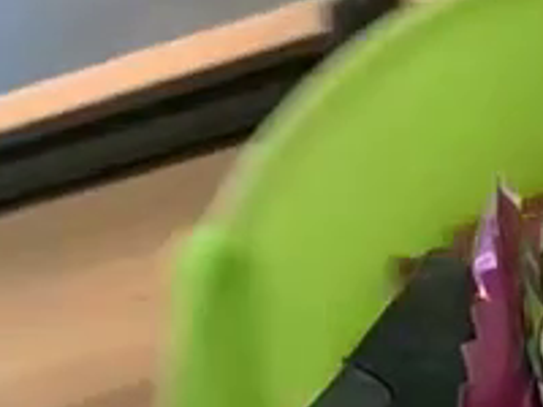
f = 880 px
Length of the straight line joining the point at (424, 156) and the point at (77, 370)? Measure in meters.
It comes to 0.163 meters.
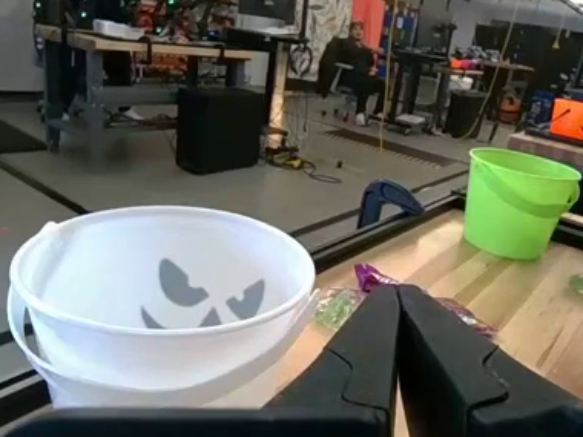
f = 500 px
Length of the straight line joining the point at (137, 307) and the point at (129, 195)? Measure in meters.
It comes to 2.982 meters.
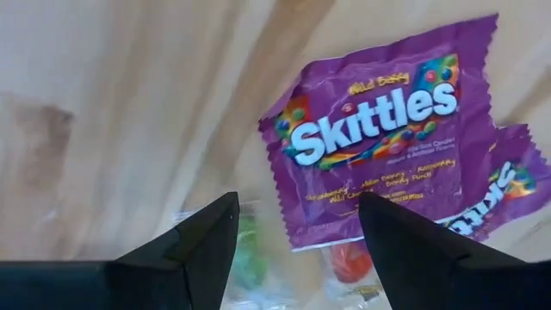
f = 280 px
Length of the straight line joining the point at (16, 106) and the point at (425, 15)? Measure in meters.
It comes to 0.134 meters.
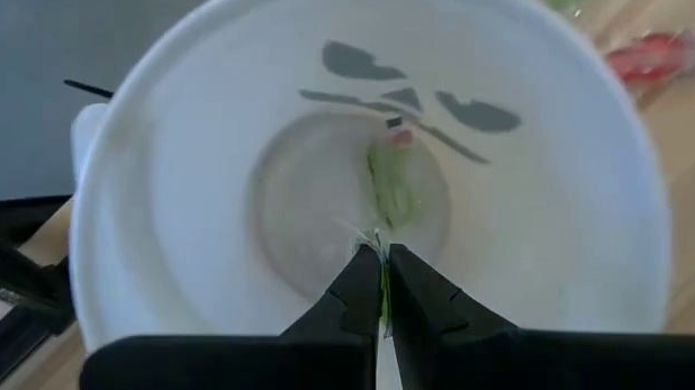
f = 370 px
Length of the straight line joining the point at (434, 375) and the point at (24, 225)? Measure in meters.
It comes to 0.231 meters.
